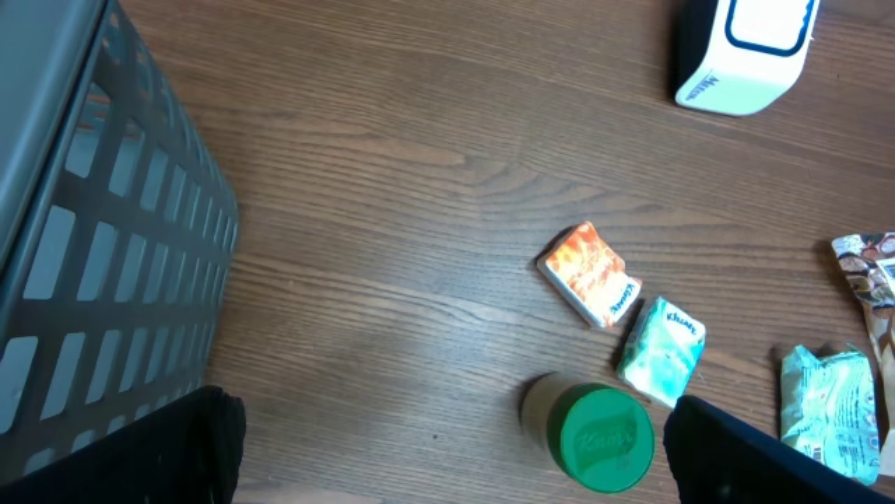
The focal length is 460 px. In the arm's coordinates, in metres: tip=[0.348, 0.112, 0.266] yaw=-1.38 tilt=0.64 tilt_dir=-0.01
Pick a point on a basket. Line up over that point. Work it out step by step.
Basket: pixel (84, 252)
Spot straight below the gripper: (396, 351)
Error right in the picture ≈ -0.104 m
Error up in the picture ≈ 0.040 m
Picture right, in the arm's axes = (cos(yaw), sin(yaw)) = (cos(-1.38), sin(-1.38)) = (0.190, -0.982)
Picture up, in the arm's axes = (-sin(yaw), cos(yaw)) = (0.982, 0.190)
Move = error right × picture right + error up × picture up = -0.104 × (0.190, -0.982) + 0.040 × (0.982, 0.190) = (0.020, 0.110) m
New position = tip + move = (0.348, 0.112) + (0.020, 0.110) = (0.368, 0.222) m
Length of the move = √(0.020² + 0.110²) = 0.112 m
Already lined up (within 0.02 m)? 0.112 ≥ 0.02, so no
